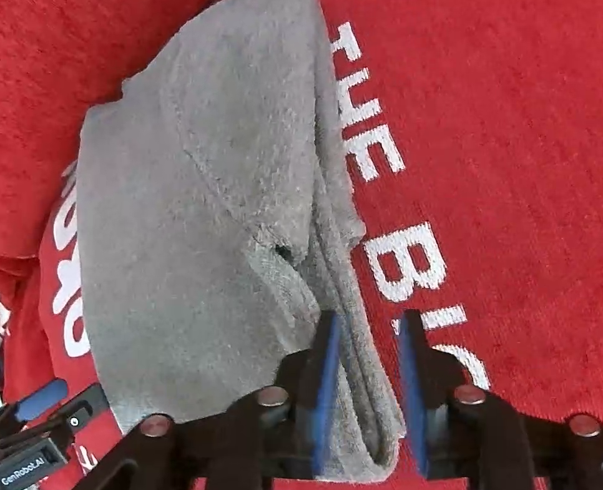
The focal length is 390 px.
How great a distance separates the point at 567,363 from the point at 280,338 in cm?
12.0

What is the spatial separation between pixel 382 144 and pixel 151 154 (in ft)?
0.44

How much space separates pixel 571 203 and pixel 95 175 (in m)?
0.30

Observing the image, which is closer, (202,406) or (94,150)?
(202,406)

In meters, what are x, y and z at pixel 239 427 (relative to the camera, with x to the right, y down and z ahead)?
(-0.014, 0.038, 0.073)

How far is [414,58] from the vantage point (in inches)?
6.72

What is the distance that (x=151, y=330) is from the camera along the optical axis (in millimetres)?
197

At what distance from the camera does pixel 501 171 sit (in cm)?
14.5

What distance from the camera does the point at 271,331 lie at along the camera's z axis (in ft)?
0.51

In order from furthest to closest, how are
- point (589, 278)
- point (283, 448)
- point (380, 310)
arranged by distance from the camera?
point (380, 310) → point (589, 278) → point (283, 448)

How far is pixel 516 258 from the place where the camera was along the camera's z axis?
0.14 meters

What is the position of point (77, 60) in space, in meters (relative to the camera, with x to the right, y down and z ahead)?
(-0.191, -0.144, 0.249)

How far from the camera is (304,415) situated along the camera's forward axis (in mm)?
79

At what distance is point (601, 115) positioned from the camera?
0.407ft

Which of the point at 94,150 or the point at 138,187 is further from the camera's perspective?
the point at 94,150

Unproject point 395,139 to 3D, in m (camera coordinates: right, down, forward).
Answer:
(0.043, -0.049, 0.171)

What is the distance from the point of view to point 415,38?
171mm

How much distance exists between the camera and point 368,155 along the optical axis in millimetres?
177

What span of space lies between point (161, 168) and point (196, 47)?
0.07 meters

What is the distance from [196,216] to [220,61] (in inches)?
3.24

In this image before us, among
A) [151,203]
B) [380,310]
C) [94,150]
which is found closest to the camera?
[380,310]

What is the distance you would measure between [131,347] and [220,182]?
0.12 metres

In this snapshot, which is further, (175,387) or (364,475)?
(175,387)
